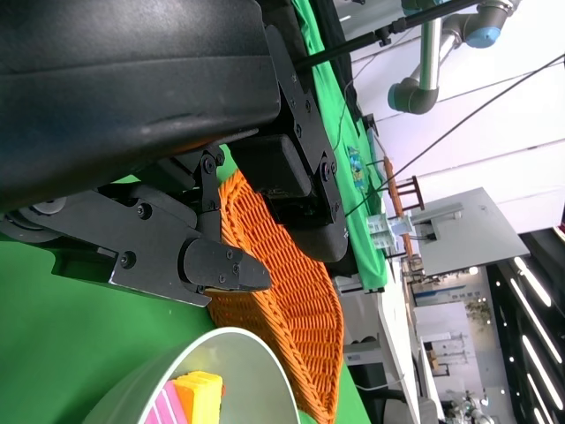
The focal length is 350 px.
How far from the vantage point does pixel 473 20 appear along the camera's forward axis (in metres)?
1.331

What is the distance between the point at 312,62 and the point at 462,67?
4.027ft

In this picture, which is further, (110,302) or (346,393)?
(346,393)

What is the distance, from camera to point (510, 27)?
5.022 ft

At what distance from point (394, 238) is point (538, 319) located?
15.539ft

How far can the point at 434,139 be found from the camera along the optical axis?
186.0 cm

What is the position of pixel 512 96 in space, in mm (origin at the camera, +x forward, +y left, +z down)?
(1688, -1105, -573)

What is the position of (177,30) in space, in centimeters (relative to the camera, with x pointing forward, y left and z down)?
(6.4, 2.1, -3.4)

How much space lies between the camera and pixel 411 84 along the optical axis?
135.5 centimetres

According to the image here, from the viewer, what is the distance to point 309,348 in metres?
0.480

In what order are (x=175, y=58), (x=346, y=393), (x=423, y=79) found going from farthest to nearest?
(x=423, y=79) > (x=346, y=393) > (x=175, y=58)

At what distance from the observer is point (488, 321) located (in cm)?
473.8

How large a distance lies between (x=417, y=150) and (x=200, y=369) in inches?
73.72

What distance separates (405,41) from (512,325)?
453.7 cm

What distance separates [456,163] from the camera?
6.304 feet

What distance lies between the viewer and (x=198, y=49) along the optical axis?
69mm

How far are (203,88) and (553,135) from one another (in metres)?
2.224

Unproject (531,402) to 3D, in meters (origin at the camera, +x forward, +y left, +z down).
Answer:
(4.500, -3.189, 2.487)

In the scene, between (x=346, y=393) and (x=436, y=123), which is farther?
(x=436, y=123)

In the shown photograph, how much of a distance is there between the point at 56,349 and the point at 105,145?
0.225 metres

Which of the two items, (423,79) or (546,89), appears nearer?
(423,79)

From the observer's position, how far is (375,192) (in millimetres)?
1080

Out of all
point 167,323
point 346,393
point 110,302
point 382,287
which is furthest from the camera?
point 382,287
